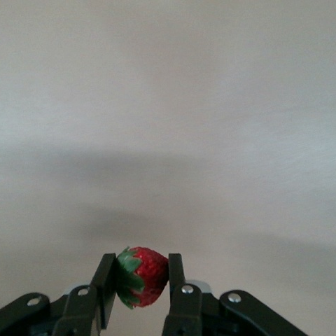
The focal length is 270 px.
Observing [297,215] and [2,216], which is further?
[2,216]

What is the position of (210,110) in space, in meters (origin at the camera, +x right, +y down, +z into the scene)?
(0.043, -0.059, 0.281)

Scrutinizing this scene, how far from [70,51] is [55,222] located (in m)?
0.20

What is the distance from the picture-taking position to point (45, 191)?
309 millimetres

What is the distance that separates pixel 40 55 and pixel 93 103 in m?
0.09

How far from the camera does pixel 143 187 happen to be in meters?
0.29

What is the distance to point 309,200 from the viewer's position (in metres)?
0.27

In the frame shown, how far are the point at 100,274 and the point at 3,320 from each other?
4.6cm

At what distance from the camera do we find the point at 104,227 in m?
0.30

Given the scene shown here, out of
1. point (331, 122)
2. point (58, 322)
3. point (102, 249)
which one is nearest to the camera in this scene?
point (58, 322)

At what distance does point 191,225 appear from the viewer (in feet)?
0.94

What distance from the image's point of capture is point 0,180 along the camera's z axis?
1.038 feet

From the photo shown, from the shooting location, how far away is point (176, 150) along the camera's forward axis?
0.943 ft

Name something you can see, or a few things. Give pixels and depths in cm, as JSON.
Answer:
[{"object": "strawberry", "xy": [141, 276], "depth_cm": 14.0}]

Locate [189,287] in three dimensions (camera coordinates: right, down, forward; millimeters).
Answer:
(10, 52, 117)

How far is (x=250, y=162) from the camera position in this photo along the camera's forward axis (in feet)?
0.91

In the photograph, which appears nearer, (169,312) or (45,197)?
(169,312)

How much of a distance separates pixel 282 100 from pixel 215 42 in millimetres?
90
